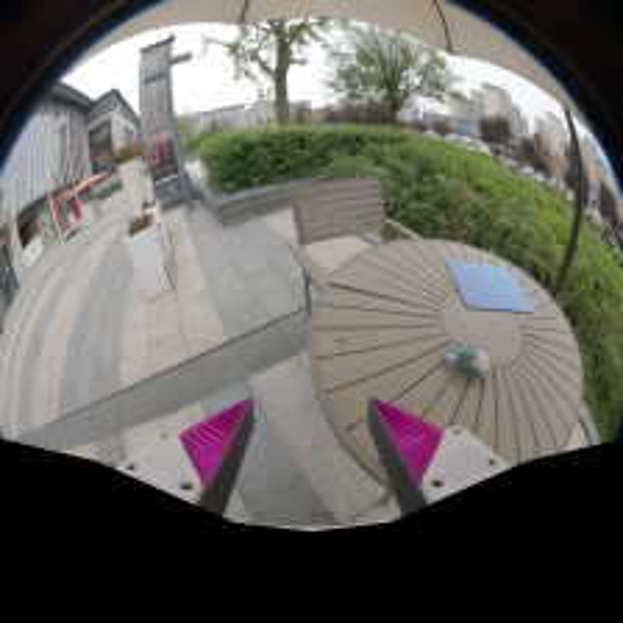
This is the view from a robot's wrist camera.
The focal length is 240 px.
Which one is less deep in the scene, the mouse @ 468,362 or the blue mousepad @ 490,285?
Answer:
the mouse
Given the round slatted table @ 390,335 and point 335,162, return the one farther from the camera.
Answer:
point 335,162
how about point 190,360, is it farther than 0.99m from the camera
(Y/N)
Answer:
Y
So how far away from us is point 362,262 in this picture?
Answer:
66.2cm
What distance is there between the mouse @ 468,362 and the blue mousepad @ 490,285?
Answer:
33.9cm
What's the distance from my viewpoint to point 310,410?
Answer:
119.7cm
